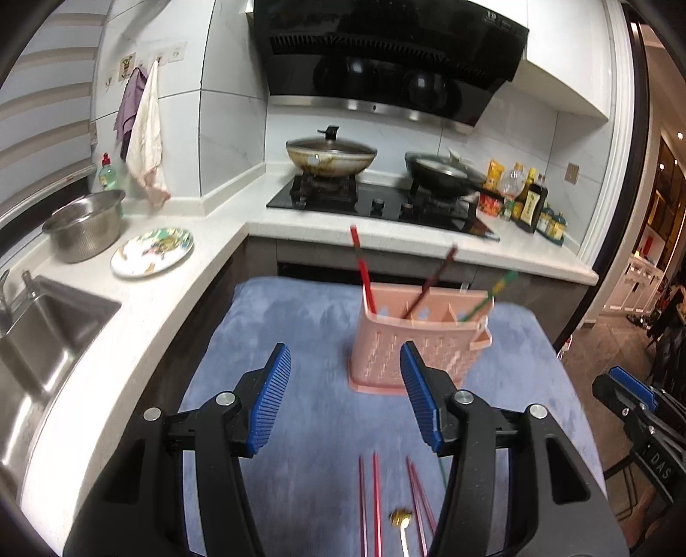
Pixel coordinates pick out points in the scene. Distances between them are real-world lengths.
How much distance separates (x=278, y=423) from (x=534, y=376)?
1.513 feet

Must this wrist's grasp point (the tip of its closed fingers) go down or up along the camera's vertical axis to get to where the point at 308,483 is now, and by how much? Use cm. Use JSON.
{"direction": "down", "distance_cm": 20.4}

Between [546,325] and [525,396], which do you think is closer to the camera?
[525,396]

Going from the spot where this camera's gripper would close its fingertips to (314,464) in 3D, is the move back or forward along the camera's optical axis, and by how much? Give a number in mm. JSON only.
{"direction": "forward", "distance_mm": 128}

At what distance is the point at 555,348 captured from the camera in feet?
3.155

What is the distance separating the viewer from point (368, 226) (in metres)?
0.707

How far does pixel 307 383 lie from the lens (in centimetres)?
35.7

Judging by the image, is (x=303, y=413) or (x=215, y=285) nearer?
(x=303, y=413)

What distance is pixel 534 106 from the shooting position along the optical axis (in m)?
0.852

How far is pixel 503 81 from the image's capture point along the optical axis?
0.629 meters

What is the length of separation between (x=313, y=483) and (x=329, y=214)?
26.01 inches

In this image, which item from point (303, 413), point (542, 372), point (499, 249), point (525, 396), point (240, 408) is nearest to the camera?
point (240, 408)

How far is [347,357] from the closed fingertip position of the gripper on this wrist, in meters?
0.291

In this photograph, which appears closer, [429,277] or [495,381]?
[495,381]

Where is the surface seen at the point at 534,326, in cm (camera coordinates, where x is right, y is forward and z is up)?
(46.0, 50.6, -11.7)

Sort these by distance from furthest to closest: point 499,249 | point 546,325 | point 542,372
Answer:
point 546,325, point 499,249, point 542,372

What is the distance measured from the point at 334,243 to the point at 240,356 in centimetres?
40.0

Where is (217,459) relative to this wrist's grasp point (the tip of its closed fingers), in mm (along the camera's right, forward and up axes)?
(-32, -81, -12)

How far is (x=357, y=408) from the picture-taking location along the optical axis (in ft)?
1.089

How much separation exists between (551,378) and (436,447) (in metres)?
0.524

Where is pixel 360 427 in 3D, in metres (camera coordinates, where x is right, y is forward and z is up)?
(0.022, 0.308, -0.198)

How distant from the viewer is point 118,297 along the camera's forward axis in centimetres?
34.4

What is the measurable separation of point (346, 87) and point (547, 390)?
114.4 centimetres

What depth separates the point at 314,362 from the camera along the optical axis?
390mm

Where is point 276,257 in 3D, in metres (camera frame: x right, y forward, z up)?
(-0.190, 0.728, 0.058)

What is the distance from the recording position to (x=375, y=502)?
0.220 meters

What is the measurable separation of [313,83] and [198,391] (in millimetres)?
1069
